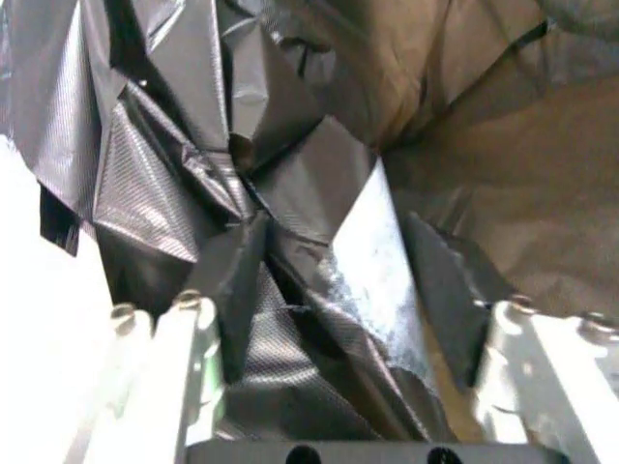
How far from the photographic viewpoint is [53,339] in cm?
26.1

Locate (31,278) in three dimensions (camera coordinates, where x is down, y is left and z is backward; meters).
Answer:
(0.025, 0.215, -0.240)

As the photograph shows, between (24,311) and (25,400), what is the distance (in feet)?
0.20

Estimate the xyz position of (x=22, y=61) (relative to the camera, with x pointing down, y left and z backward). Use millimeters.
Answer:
(-71, 156, -169)

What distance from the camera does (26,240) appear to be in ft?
0.76

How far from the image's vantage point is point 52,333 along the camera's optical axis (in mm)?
260

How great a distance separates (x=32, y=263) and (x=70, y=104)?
0.411ft

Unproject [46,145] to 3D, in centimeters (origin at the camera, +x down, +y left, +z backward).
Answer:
(-3.8, 14.8, -17.4)

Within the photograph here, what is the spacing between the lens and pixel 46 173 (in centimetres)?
17.5

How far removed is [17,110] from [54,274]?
0.12m

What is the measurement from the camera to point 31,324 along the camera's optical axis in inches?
9.72

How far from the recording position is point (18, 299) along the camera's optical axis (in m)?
0.24

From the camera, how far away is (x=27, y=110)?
17.2 centimetres

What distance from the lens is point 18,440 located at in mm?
261

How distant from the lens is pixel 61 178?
0.579 feet
